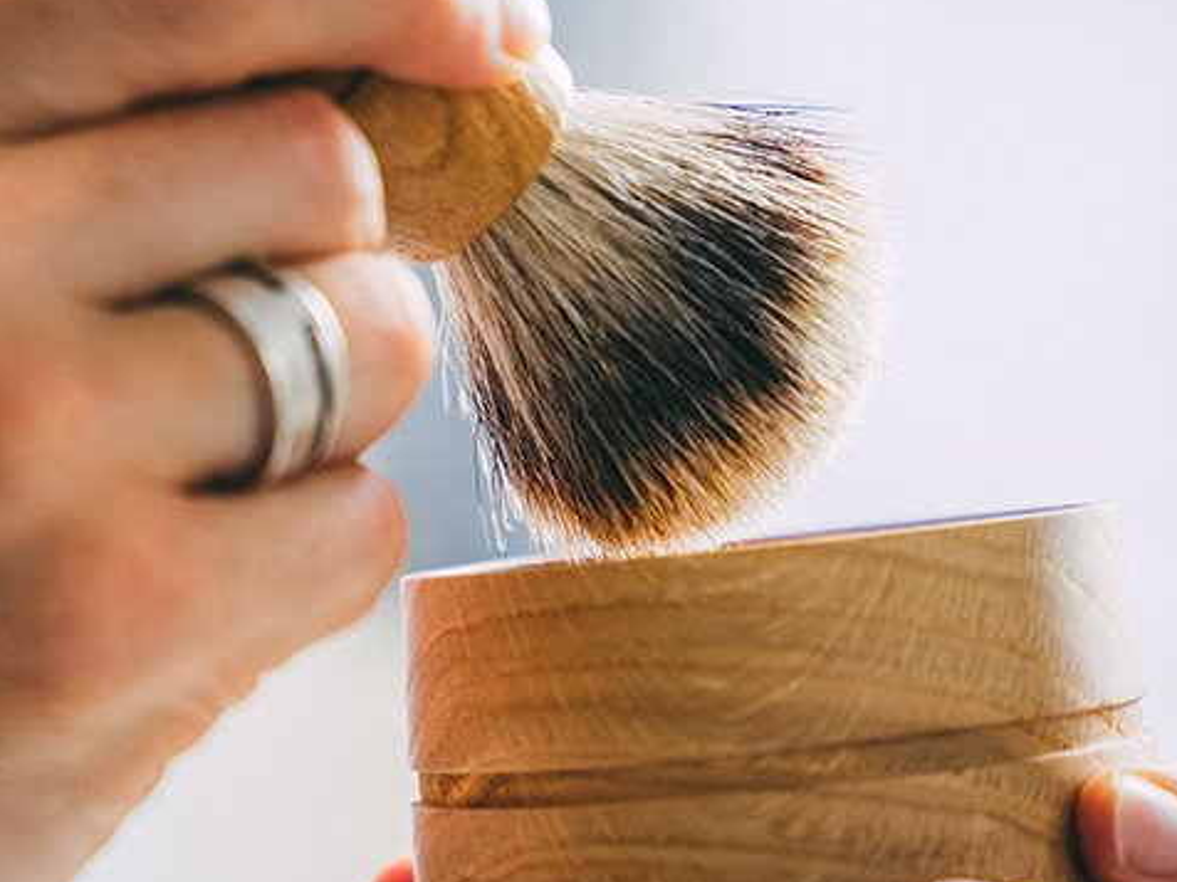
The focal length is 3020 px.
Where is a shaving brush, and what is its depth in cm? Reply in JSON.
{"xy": [582, 235], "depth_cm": 33.0}
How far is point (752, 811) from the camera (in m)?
0.310
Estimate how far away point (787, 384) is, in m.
0.337
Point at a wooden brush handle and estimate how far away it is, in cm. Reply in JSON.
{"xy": [399, 117], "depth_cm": 30.8}
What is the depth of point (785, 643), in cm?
31.1
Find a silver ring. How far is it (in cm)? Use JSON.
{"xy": [283, 361], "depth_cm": 28.5}
